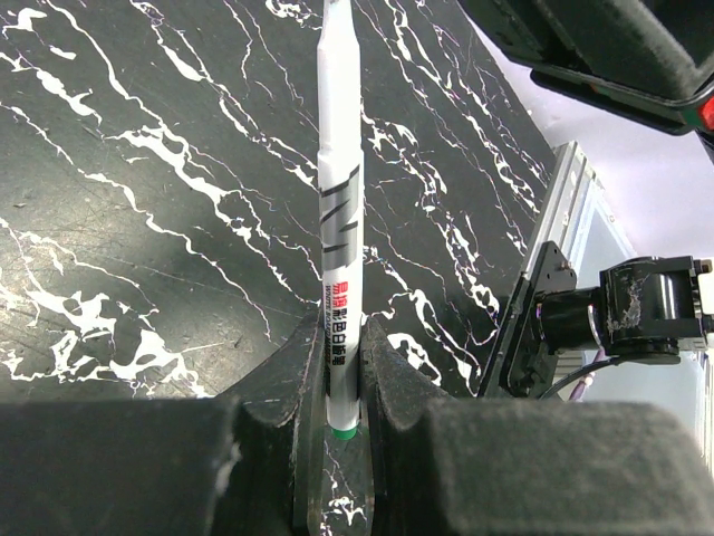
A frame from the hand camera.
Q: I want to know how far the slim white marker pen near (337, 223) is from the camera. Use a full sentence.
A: Along the camera's viewing axis, the slim white marker pen near (337, 223) is 9.7 centimetres out.
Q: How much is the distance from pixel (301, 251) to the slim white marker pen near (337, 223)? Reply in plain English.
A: Straight-line distance, pixel (301, 251) to the slim white marker pen near (337, 223): 20.3 centimetres.
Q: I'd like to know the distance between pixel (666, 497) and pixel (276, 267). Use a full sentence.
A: The real-world distance between pixel (666, 497) and pixel (276, 267) is approximately 26.2 centimetres.
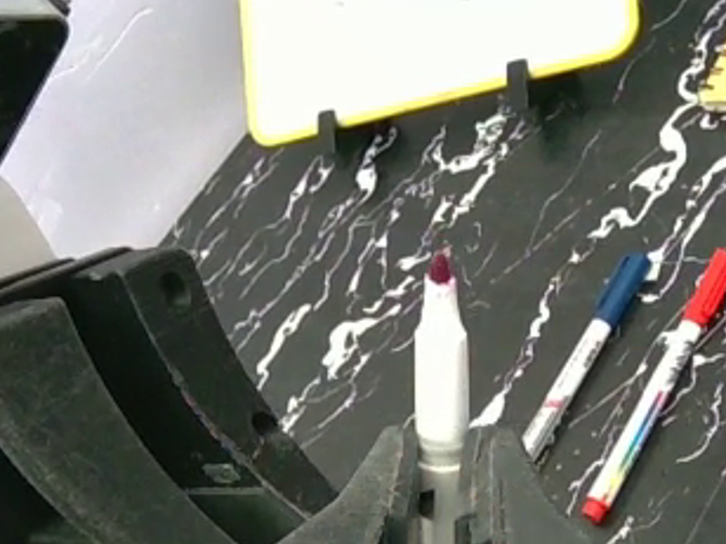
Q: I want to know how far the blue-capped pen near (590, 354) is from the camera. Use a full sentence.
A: Along the camera's viewing axis, the blue-capped pen near (590, 354) is 42.4 centimetres out.
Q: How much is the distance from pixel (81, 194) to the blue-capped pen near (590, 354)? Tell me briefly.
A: Straight-line distance, pixel (81, 194) to the blue-capped pen near (590, 354): 45.8 centimetres.
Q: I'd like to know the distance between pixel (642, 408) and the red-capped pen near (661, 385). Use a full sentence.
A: The real-world distance between pixel (642, 408) and the red-capped pen near (661, 385) is approximately 1.4 centimetres.
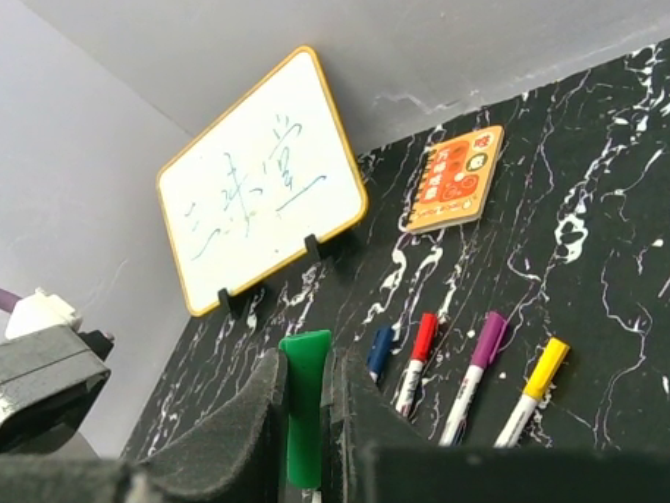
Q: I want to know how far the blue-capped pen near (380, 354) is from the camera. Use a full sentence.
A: Along the camera's viewing axis, the blue-capped pen near (380, 354) is 46.3 centimetres out.
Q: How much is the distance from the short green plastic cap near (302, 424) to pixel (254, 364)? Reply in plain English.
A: Straight-line distance, the short green plastic cap near (302, 424) to pixel (254, 364): 48.9 centimetres.
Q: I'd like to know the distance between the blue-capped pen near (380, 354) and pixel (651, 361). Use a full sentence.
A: The real-world distance between the blue-capped pen near (380, 354) and pixel (651, 361) is approximately 20.8 centimetres.
